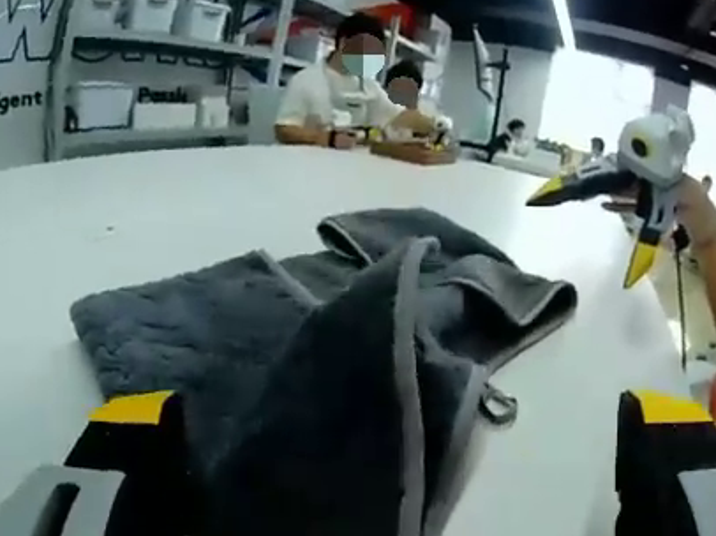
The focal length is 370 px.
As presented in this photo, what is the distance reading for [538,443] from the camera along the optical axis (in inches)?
7.18

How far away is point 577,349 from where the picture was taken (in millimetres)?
278

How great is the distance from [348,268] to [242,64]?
9.820 feet

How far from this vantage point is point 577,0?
3130 mm

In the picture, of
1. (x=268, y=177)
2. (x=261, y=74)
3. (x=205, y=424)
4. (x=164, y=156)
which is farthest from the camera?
(x=261, y=74)

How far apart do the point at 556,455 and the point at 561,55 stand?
6.10 meters

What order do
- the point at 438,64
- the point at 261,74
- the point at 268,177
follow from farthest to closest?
the point at 438,64 > the point at 261,74 > the point at 268,177

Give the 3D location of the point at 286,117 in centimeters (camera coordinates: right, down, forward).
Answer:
(-32.3, -64.7, 151.9)

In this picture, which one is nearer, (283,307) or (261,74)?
(283,307)

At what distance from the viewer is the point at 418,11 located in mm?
4403

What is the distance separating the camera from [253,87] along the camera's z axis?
1.69 metres

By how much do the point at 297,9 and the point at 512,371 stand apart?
3.37 meters

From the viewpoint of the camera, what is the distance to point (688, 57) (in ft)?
10.12

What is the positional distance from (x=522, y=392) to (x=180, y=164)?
0.82m

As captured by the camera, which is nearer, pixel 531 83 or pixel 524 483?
pixel 524 483

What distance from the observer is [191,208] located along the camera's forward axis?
19.33 inches

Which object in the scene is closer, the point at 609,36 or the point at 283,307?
the point at 283,307

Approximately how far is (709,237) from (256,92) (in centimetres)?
187.4

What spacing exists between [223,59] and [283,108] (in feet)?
4.94

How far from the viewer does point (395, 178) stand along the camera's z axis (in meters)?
0.96

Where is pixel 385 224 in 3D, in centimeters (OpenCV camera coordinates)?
(3.0, -4.8, 41.2)

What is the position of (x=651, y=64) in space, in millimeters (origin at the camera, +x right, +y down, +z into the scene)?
(4230, -2914, 3580)

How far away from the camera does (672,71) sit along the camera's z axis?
3.45 meters
